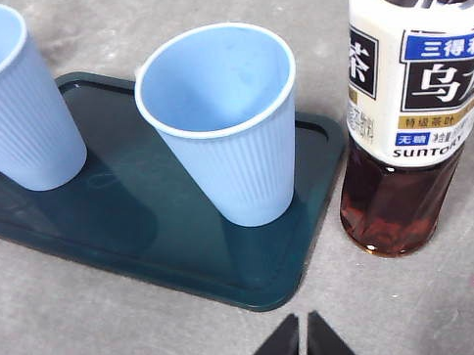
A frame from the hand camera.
If the bottle at x=426, y=46 were pushed to the right in the image, would it end up nearer the photo's centre?
(A) no
(B) yes
Answer: A
Tracing a straight line with your finger from the bottle at x=426, y=46 toward the blue cup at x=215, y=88, do you move left or right?
(A) right
(B) left
Answer: B
